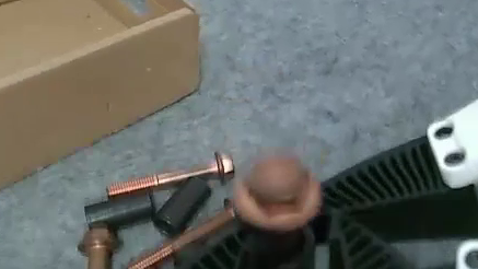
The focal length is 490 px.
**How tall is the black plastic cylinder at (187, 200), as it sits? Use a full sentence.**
The black plastic cylinder at (187, 200) stands 0.6 in high.

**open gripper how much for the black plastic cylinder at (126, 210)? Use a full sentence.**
To fit around the black plastic cylinder at (126, 210), the fingers should spread 0.6 in.

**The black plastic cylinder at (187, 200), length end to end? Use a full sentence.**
From one end to the other, the black plastic cylinder at (187, 200) is roughly 1.4 in.

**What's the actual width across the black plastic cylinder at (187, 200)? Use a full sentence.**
Edge to edge, the black plastic cylinder at (187, 200) spans 0.7 in.

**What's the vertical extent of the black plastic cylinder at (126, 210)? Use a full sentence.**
As it sits, the black plastic cylinder at (126, 210) is 0.7 in tall.

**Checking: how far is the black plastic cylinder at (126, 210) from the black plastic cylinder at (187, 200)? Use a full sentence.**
Between the black plastic cylinder at (126, 210) and the black plastic cylinder at (187, 200), the distance is 1.3 in.

